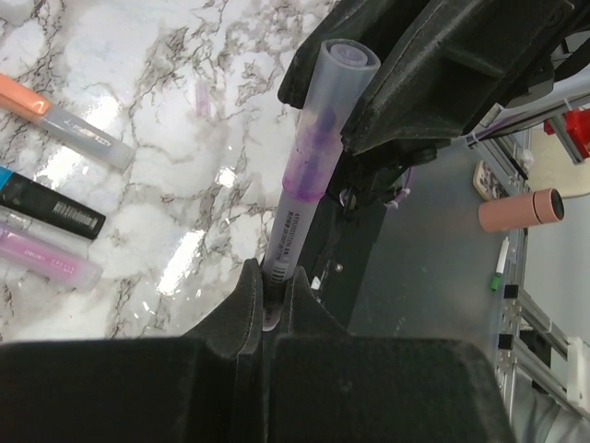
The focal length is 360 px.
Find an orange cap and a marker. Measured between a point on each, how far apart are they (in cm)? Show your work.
Orange cap: at (23, 101), depth ≈ 28.4 cm
Marker: at (87, 138), depth ≈ 31.1 cm
Offset across the image ≈ 4.2 cm
Depth offset = 31.1 - 28.4 = 2.7 cm
Distance = √(offset across the image² + depth offset²) = √(4.2² + 2.7²) = 5.0 cm
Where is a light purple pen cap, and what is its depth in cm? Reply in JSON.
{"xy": [347, 65], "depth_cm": 6.9}
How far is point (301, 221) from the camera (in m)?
0.11
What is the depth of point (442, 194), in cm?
67.1
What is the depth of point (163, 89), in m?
0.38
